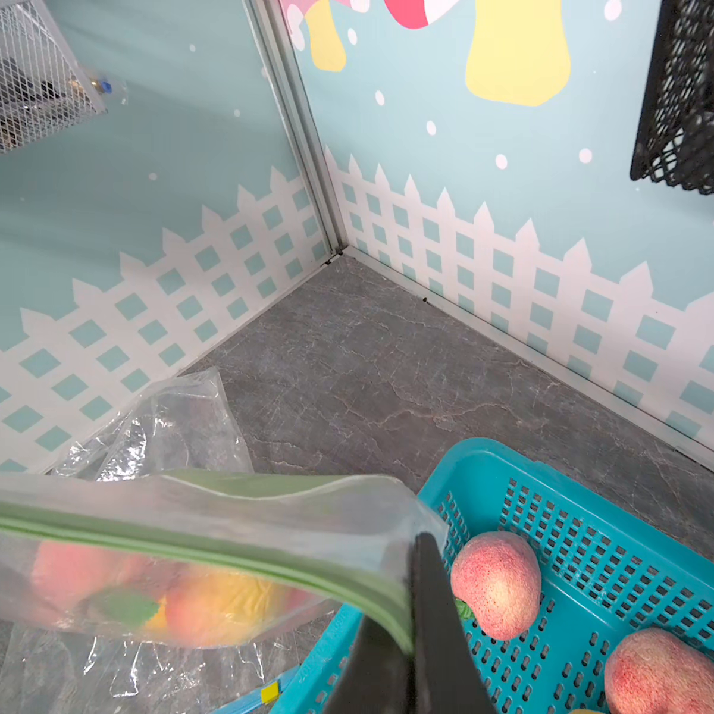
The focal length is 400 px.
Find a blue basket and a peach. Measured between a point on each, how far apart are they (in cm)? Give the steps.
Blue basket: at (622, 578), depth ≈ 30.1 cm
Peach: at (495, 573), depth ≈ 30.7 cm
Difference in the image plane ≈ 9.4 cm
Depth difference = 30.7 - 30.1 = 0.6 cm
Straight-line distance = √(difference in the image plane² + depth difference²) = √(9.4² + 0.6²) = 9.4 cm
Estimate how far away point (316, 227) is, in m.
0.726
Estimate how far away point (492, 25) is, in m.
0.344
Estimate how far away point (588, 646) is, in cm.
32.4
